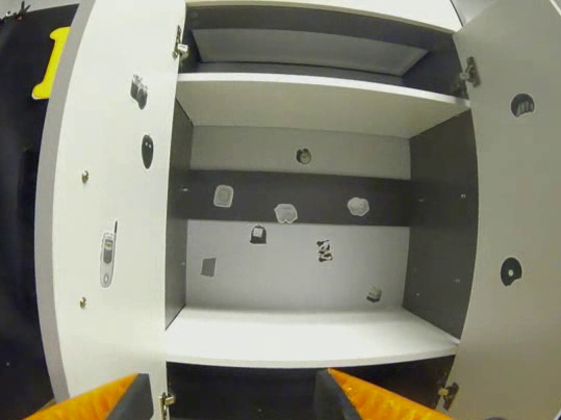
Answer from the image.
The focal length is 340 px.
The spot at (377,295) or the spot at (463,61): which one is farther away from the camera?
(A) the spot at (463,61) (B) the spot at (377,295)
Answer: B
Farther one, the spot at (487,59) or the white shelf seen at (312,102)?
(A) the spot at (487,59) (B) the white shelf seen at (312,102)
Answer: B
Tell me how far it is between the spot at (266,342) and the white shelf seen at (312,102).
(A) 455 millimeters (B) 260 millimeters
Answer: A
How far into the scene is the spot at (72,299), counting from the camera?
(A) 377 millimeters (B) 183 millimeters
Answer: B
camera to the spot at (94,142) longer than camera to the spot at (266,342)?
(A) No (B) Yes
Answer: A
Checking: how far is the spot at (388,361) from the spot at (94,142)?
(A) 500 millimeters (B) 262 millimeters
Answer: A
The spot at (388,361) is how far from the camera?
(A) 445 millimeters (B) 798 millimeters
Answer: A
